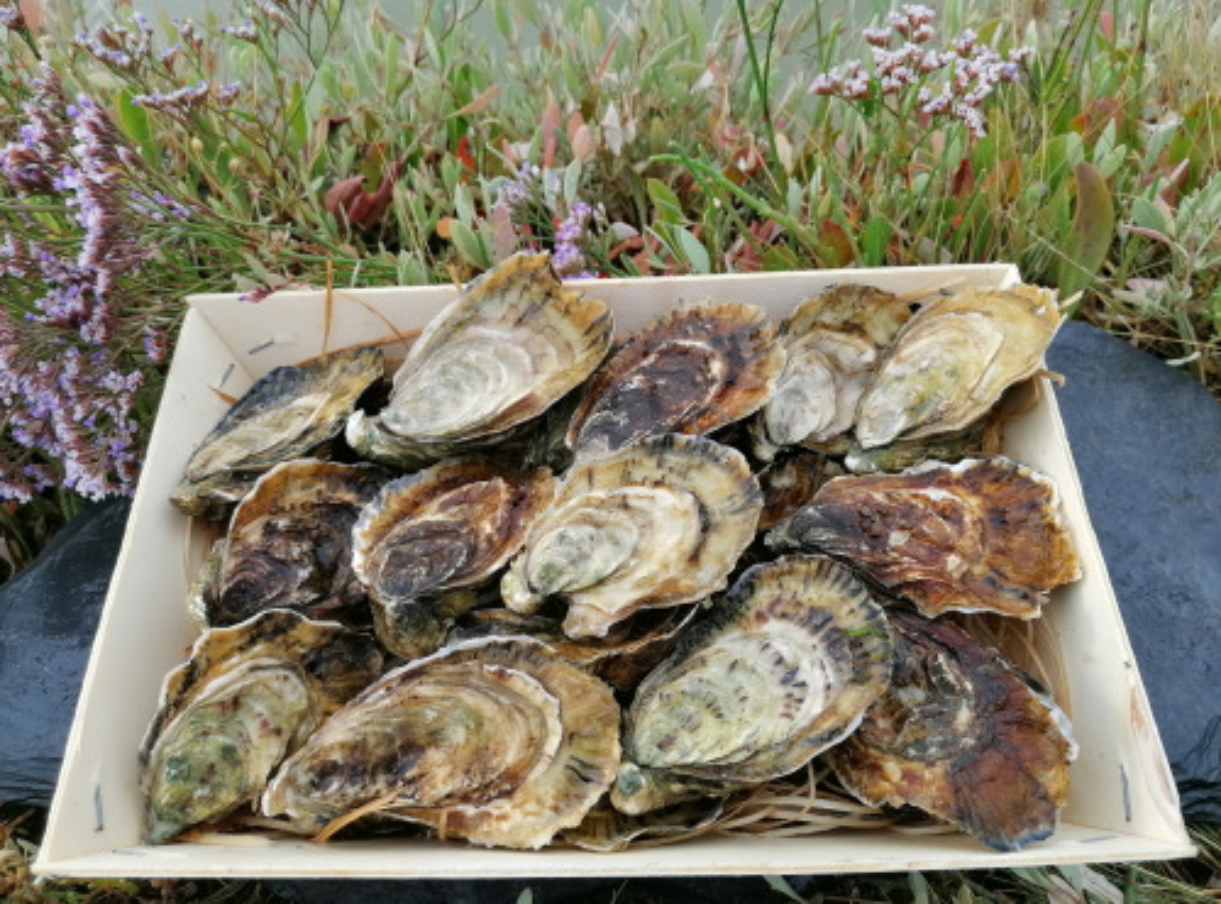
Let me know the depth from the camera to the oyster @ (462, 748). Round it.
21 inches from the camera.

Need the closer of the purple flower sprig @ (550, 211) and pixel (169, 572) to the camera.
It's pixel (169, 572).

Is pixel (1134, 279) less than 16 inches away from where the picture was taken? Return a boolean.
false

